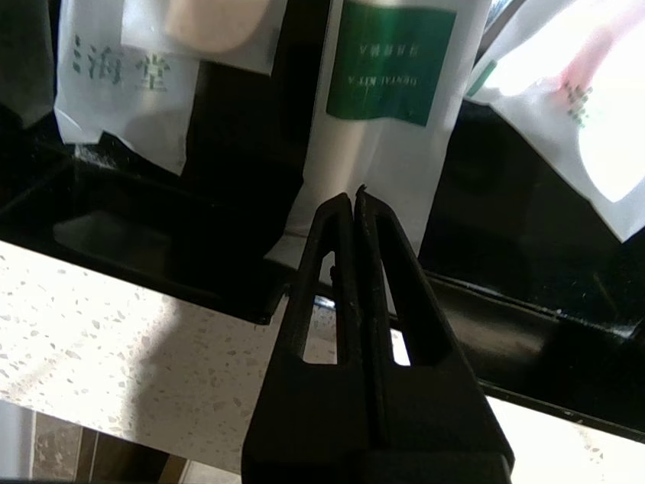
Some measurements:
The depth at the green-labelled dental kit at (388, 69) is 123 mm.
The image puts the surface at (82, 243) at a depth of 128 mm.
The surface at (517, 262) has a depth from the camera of 160 mm.
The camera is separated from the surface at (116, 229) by 139 mm.
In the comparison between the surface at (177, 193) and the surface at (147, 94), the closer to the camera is the surface at (147, 94).
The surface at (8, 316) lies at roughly 204 mm from the camera.
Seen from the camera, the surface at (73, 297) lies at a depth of 195 mm.
